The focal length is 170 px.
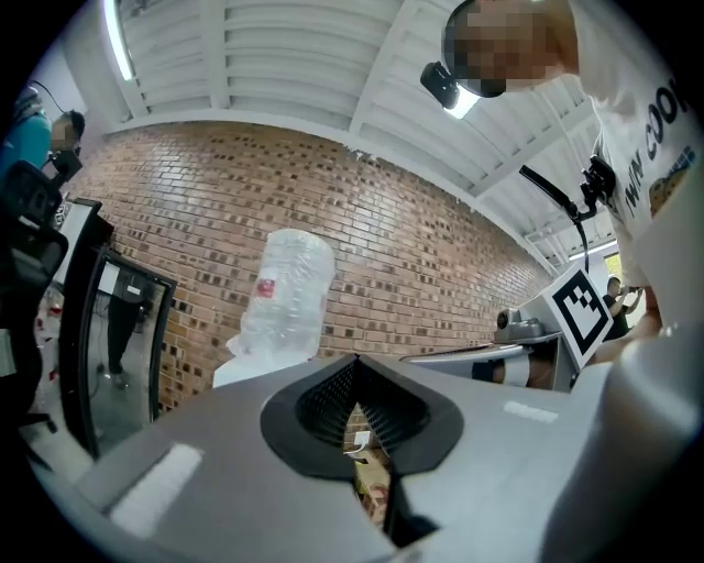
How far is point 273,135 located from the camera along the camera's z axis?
0.993 metres

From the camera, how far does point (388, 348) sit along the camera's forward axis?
2.913 ft

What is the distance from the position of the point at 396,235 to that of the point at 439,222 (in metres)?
0.507

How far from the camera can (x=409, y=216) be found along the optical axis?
1176mm

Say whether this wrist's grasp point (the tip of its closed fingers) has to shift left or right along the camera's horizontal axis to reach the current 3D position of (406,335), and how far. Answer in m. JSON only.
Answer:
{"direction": "right", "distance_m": 0.306}

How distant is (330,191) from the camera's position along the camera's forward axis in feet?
3.326

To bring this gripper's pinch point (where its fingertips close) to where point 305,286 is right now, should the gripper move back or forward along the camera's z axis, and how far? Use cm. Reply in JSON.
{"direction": "forward", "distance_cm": 36.6}

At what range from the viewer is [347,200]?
103.4cm

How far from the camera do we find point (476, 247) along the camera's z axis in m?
1.382

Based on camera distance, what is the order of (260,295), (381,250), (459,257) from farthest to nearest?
(459,257) > (381,250) > (260,295)

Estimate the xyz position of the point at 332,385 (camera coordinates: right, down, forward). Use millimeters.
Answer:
(-11, 58, 80)

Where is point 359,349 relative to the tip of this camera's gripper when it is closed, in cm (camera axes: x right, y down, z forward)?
(2.0, 32.2, 72.6)

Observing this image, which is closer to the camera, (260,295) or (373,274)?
(260,295)

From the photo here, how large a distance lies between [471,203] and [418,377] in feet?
7.131

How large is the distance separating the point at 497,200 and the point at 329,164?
7.589 feet

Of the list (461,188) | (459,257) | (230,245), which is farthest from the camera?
(461,188)

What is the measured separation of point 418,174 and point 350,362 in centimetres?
175.1

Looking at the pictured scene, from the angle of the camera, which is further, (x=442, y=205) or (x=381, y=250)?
(x=442, y=205)

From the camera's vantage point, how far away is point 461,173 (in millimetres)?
1590

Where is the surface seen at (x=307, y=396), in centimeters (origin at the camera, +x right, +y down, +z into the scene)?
(-2.0, 5.2, 6.2)

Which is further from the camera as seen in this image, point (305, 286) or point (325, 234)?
point (325, 234)

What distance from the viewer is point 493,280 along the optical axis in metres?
1.364

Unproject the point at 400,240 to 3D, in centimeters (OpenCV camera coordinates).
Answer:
(32.1, -26.1, 109.2)

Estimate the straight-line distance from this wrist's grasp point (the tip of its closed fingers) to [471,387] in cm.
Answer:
6.9

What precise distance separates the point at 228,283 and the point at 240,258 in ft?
0.453

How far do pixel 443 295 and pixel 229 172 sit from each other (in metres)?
1.700

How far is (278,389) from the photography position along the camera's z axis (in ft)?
0.201
